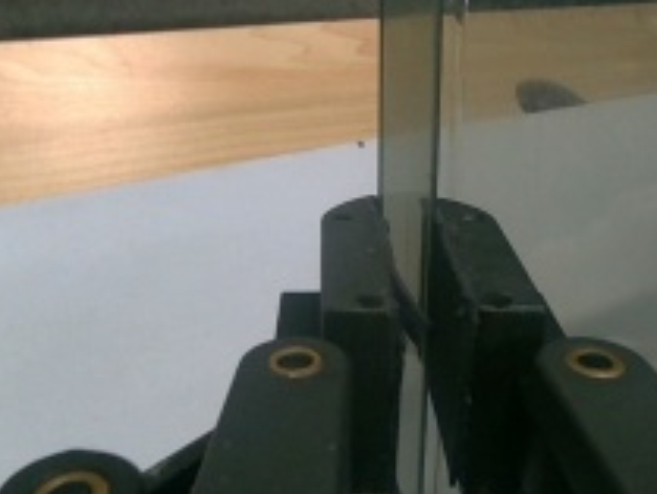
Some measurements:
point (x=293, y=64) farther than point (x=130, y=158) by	2.6in
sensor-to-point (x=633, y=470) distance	2.3in
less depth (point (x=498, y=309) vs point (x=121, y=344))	point (x=498, y=309)
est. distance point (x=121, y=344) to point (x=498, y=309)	5.2in
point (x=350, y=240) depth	4.0in
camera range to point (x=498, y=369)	3.2in
